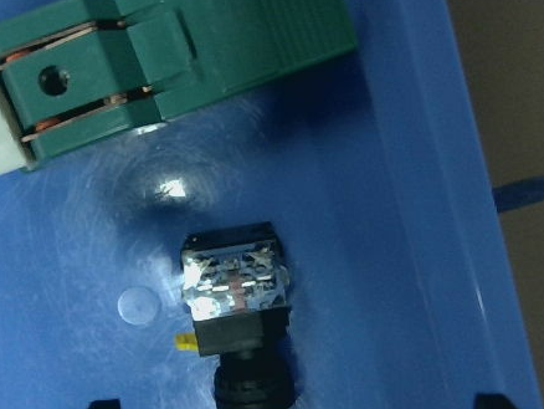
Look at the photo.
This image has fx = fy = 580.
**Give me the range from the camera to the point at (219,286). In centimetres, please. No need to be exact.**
19 centimetres

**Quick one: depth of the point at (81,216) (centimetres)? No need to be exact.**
21 centimetres

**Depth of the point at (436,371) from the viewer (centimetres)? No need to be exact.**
23 centimetres

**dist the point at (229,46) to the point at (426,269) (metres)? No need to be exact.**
0.11 metres

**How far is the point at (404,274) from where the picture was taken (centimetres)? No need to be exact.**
22 centimetres

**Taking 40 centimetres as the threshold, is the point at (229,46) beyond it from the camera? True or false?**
false

